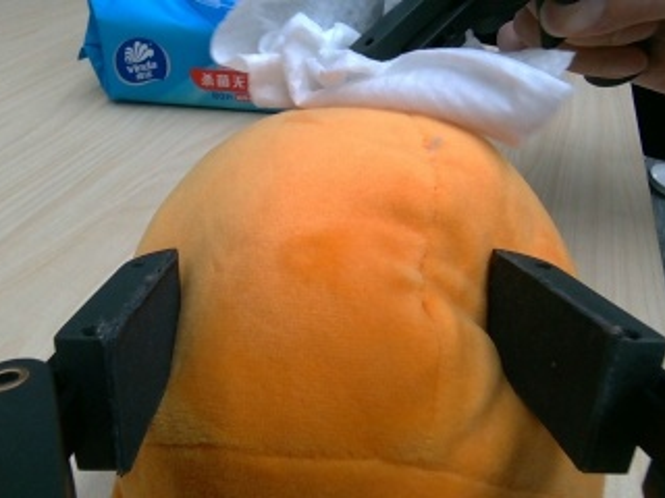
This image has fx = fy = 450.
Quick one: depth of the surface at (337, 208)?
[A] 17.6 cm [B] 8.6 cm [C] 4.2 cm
[B]

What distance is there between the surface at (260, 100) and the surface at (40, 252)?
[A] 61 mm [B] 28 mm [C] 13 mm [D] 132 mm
[D]

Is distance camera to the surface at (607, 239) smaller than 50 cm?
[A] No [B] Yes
[B]

